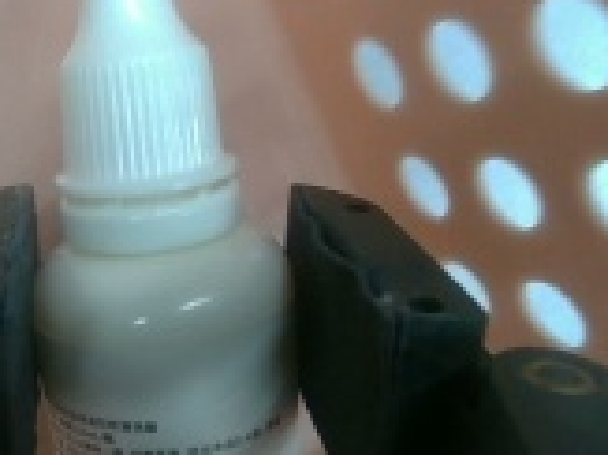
From the camera's point of view, which is nearer: the surface at (214,27) or the surface at (505,110)?
(A) the surface at (505,110)
(B) the surface at (214,27)
A
Range to the surface at (400,352)?
(A) 3.1 inches
(B) 9.5 inches
(C) 5.4 inches
A
Give the depth of the surface at (356,326) relative to the camera.
(A) 3.3 inches
(B) 1.7 inches
A
How much is the distance from the small white dropper bottle at pixel (169,419) to the surface at (214,27)?
(A) 1.0 inches
(B) 2.1 inches
(C) 9.3 inches
(D) 4.5 inches
B
Measure how far the surface at (505,110) and the surface at (274,423) are from each other.
(A) 2.4 inches
(B) 3.4 inches
(C) 1.7 inches
(D) 1.2 inches
C
What's the depth of the small white dropper bottle at pixel (169,419) in this frame?
(A) 3.5 inches
(B) 1.7 inches
(C) 14.2 inches
(D) 7.0 inches
A
